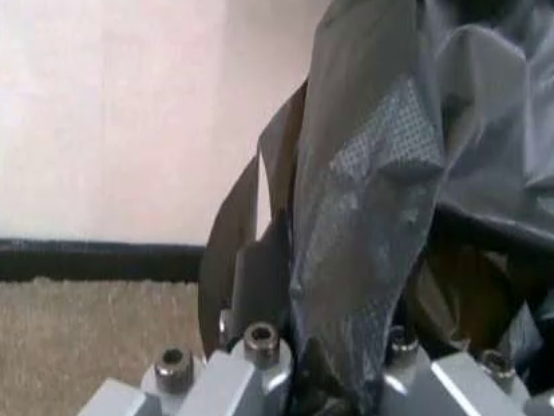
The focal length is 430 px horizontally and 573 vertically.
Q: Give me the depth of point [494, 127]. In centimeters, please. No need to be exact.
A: The depth is 12 cm.
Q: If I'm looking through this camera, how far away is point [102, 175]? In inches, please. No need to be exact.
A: It's roughly 18 in from the lens.
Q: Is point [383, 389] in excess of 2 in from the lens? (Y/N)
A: Y
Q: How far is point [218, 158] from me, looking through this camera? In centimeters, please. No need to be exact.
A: Estimated at 47 cm.
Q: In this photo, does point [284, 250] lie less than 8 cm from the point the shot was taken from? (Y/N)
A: N
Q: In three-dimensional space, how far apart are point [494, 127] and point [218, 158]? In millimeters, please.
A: Around 375 mm.
